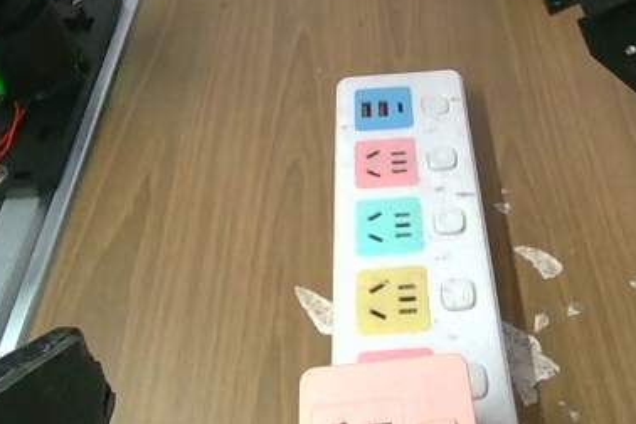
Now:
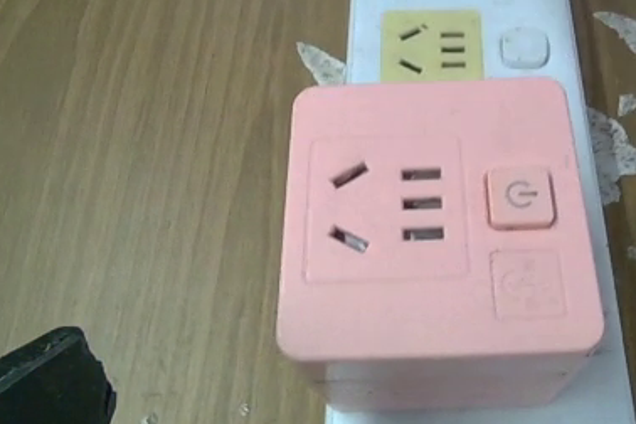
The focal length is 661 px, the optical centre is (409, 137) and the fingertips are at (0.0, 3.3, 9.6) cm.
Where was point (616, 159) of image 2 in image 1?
[534, 367]
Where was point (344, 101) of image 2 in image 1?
[332, 378]
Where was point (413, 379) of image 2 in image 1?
out of view
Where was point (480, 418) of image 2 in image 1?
out of view
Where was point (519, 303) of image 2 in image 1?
out of view
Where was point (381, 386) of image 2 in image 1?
out of view
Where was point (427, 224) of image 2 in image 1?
out of view
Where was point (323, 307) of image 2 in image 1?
out of view
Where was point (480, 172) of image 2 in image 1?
out of view
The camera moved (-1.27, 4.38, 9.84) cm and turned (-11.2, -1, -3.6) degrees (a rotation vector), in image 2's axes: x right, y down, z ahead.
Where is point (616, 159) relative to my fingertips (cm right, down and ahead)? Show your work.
In image 1: (534, 367)
Lens distortion: small
With the camera's turn undone = (534, 367) rotated by (11.2, 1, 3.6) degrees = (530, 238)
Disparity in x = 530 − 616 = -86 px
Pixels from centre = 530 − 409 = 121 px
Depth = (focal length × move right − pixels from centre × move ahead) / disparity = (661 × (-1.27) − 121 × 9.84) / (-86) = (-839.47 − 1190.64) / (-86) = -2030.11 / (-86) = 23.6 cm
Right of the camera = (x − centre x) × depth / focal length = (616 − 409) × 23.6 / 661 = 7.4 cm
Down from the camera = (y − centre y) × depth / focal length = (159 − 137) × 23.6 / 661 = 0.8 cm
Offset = (right, down, depth) − fingertips = (7.4, 0.8, 23.6) − (0.0, 3.3, 9.6) = (7.4, -2.5, 14.0) cm
Is that point where the fingertips would close? no
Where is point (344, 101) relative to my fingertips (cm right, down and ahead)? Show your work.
In image 1: (332, 378)
Lens distortion: small
With the camera's turn undone = (332, 378) rotated by (11.2, 1, 3.6) degrees = (337, 235)
Disparity in y = 235 − 101 = 134 px
Pixels from centre = 235 − 137 = 98 px
Depth = (focal length × move down − pixels from centre × move ahead) / disparity = (661 × 4.38 − 98 × 9.84) / 134 = (2895.18 − 964.32) / 134 = 1930.86 / 134 = 14.4 cm
Right of the camera = (x − centre x) × depth / focal length = (344 − 409) × 14.4 / 661 = -1.4 cm
Down from the camera = (y − centre y) × depth / focal length = (101 − 137) × 14.4 / 661 = -0.8 cm
Offset = (right, down, depth) − fingertips = (-1.4, -0.8, 14.4) − (0.0, 3.3, 9.6) = (-1.4, -4.1, 4.8) cm
Is that point where the fingertips would close? no
